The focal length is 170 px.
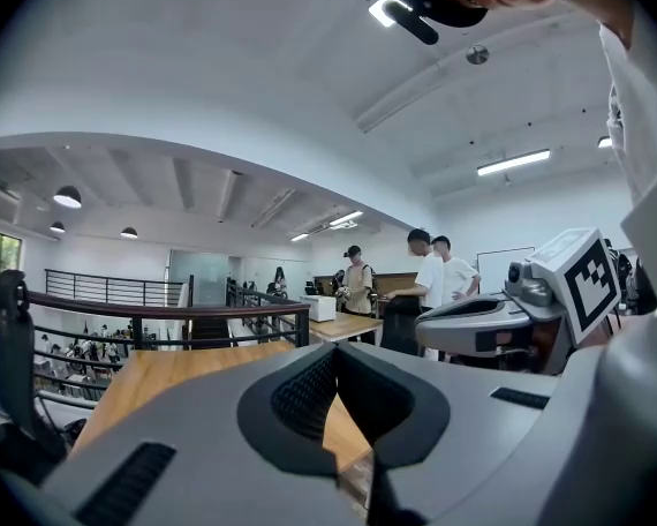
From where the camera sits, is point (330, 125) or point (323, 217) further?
point (323, 217)

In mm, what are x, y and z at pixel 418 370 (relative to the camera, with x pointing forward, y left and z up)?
(64, -39, -47)

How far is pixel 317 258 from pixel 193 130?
566.6 cm

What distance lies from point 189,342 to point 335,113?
280.4 cm

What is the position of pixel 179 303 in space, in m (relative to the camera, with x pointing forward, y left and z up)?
(3.705, 3.900, -1.106)

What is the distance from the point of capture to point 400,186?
2.609 m

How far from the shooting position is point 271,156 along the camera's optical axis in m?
1.301

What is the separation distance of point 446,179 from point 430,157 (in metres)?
0.724

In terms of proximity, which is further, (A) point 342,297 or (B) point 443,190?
(B) point 443,190

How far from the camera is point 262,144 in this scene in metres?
1.252

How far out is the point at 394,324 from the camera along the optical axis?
1421 mm

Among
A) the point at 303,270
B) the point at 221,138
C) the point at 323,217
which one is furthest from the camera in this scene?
the point at 303,270

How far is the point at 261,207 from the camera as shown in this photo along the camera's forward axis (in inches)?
202.32

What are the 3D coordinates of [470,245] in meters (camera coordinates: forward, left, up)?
(3.068, -3.032, 0.357)

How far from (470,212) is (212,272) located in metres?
7.763

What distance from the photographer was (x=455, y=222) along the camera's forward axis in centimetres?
333.9

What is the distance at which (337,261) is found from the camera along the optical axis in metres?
5.912

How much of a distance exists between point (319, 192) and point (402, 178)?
186.8 centimetres

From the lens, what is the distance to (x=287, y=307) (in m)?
1.399

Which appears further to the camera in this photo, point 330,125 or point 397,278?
point 397,278

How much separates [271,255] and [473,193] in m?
6.145

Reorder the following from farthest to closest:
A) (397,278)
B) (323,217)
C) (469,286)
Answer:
1. (323,217)
2. (397,278)
3. (469,286)

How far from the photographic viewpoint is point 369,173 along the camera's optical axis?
2118 mm
